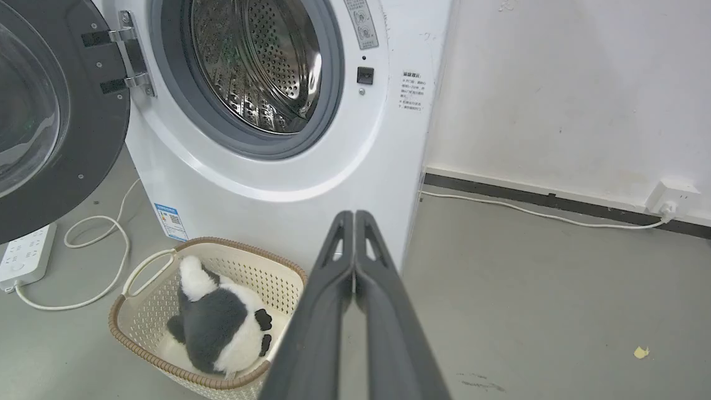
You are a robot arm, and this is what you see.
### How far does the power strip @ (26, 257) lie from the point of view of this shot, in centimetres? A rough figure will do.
71 cm

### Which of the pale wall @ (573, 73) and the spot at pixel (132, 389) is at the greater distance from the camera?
The pale wall @ (573, 73)

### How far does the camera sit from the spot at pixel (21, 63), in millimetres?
382 mm

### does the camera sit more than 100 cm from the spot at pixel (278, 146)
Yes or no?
No

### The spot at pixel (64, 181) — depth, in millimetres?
489 mm

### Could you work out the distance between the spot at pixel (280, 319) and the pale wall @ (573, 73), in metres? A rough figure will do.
0.91 m

